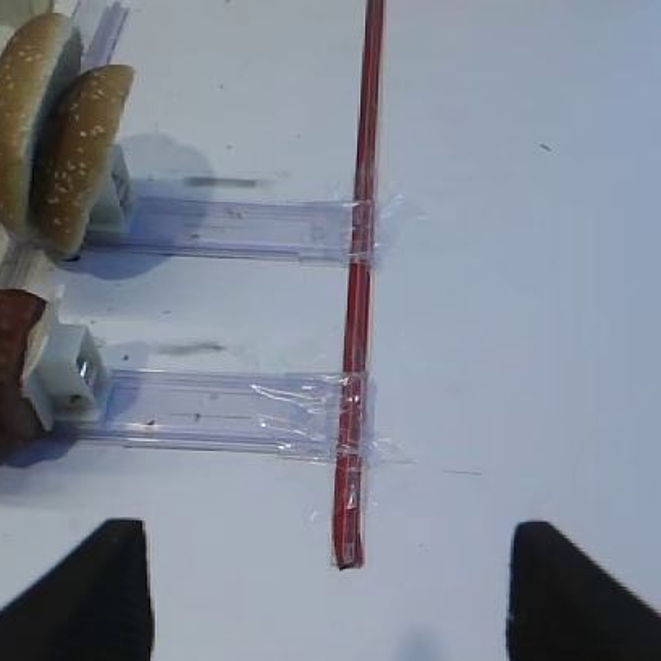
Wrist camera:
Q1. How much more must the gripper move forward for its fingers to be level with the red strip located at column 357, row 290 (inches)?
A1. 10.4 in from the fingertips.

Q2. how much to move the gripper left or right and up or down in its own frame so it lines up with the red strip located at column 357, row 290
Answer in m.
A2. It's 0.015 m to the right and 0.032 m down.

